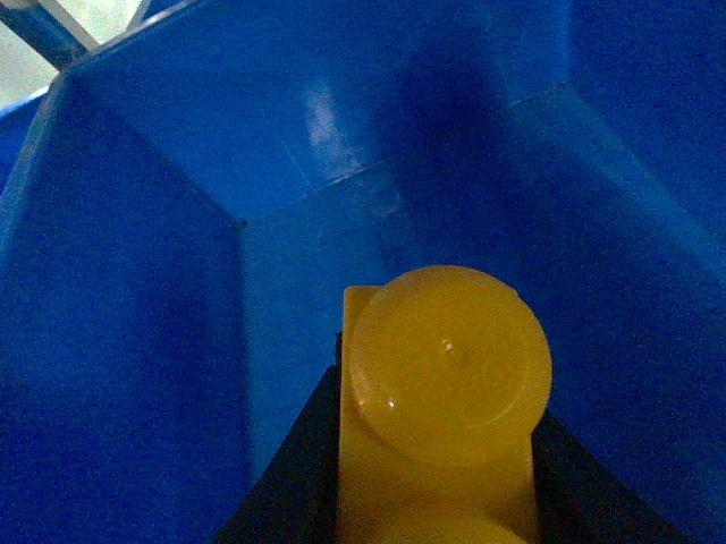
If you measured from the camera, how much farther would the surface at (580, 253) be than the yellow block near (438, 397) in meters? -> About 0.23 m
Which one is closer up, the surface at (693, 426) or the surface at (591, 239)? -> The surface at (693, 426)
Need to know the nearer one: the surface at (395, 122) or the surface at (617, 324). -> The surface at (617, 324)
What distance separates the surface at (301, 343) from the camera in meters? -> About 0.33 m
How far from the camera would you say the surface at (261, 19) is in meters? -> About 0.29 m
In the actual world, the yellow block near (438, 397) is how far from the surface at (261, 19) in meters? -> About 0.30 m
